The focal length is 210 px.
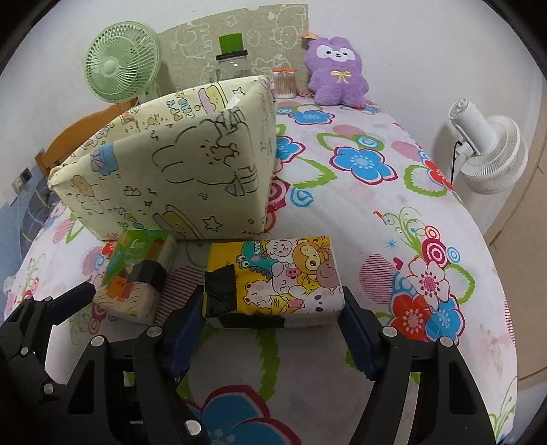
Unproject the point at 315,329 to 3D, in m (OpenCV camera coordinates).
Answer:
(0.026, 0.056, 0.114)

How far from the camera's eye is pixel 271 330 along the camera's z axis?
0.380ft

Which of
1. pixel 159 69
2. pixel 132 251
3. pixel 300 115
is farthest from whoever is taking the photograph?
pixel 159 69

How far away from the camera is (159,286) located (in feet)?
0.428

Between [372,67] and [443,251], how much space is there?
55.3cm

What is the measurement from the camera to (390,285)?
0.124 meters

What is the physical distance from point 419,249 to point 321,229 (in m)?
0.084

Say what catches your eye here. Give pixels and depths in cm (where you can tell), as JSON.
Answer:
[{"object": "cotton-swab jar", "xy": [285, 81], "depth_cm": 40.7}, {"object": "green fan", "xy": [119, 64]}, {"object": "purple plush", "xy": [336, 71], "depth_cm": 33.4}, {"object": "white fan", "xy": [485, 150]}, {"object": "box", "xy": [170, 171], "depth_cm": 10.9}, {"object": "green lid", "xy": [231, 44]}]

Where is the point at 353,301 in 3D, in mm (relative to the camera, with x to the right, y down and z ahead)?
(40, 33, 95)

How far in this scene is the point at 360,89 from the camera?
35.0 centimetres

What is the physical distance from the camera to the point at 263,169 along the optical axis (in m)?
0.142

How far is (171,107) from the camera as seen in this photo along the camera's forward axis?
0.201 metres

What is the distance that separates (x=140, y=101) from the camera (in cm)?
50.0

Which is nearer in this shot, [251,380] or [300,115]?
[251,380]

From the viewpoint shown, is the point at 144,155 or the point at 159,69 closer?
the point at 144,155

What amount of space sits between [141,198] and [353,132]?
0.294 m

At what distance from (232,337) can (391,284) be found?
4.29 inches

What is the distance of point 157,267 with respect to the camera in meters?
0.129
